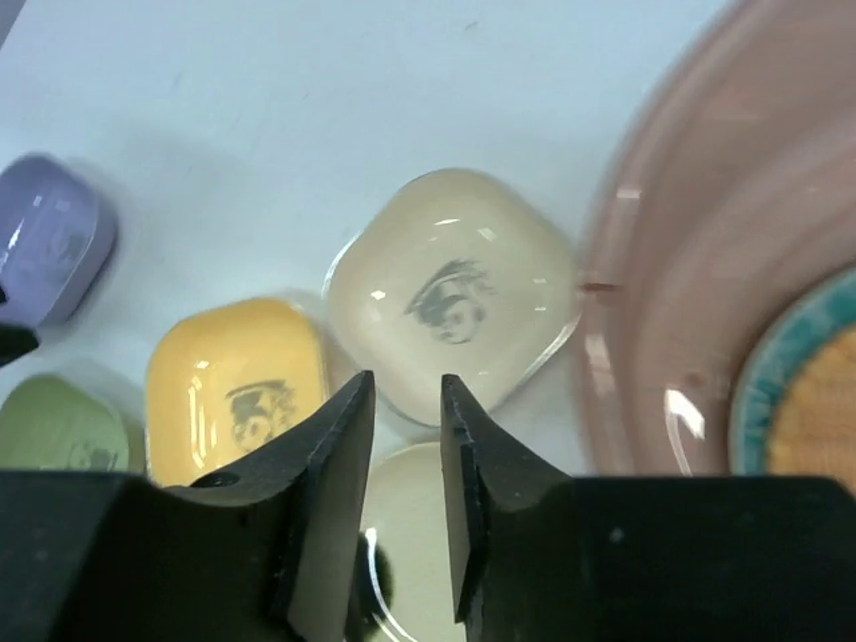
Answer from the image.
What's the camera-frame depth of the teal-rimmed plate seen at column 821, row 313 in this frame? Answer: About 10.1 inches.
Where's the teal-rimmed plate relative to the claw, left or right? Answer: Right.
